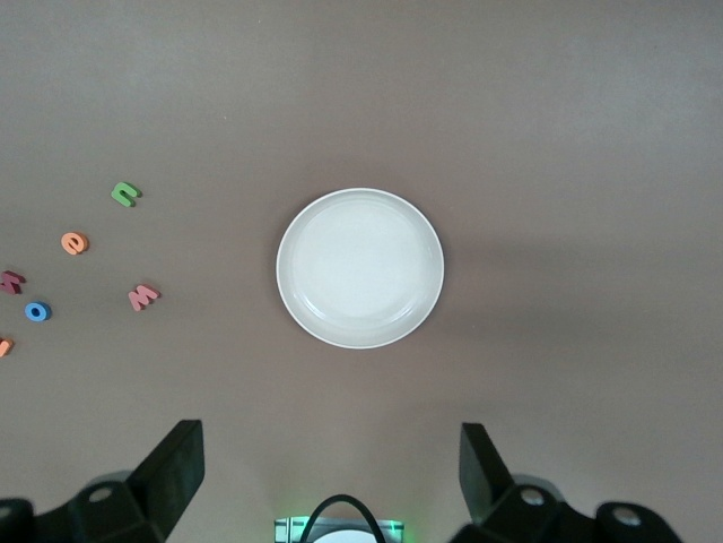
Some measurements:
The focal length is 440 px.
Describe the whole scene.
A round white plate sits near the middle of a plain grey-brown surface, with several small colourful letter-shaped pieces scattered to its left. Two black gripper fingers reach in from the bottom corners. Between them, at the bottom edge, is part of a device with a curved black cable and a greenish glow.
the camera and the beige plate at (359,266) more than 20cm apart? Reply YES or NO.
YES.
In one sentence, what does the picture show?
A robot gripper's view of a plain surface holding a white plate and a handful of small coloured letters.
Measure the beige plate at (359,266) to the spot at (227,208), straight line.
17.1cm.
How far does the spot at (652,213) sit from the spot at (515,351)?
23.8cm.
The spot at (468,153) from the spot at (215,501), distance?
60.3cm.
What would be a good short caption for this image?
White plate and scattered colourful letters
